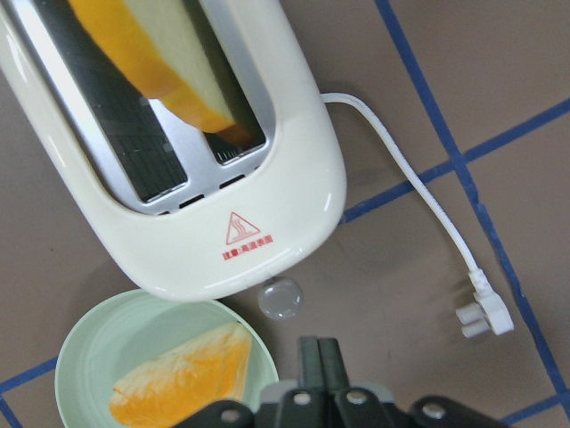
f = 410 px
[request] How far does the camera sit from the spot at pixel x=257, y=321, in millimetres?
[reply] 369 mm.
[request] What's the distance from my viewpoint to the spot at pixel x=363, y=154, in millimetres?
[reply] 342 mm.
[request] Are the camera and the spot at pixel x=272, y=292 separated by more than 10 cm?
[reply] Yes.
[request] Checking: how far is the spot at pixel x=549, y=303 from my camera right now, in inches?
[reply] 14.1 in.
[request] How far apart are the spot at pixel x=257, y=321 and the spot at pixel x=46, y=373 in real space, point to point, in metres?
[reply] 0.208 m.
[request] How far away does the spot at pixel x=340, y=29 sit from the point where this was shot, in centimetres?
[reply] 32.8 cm.
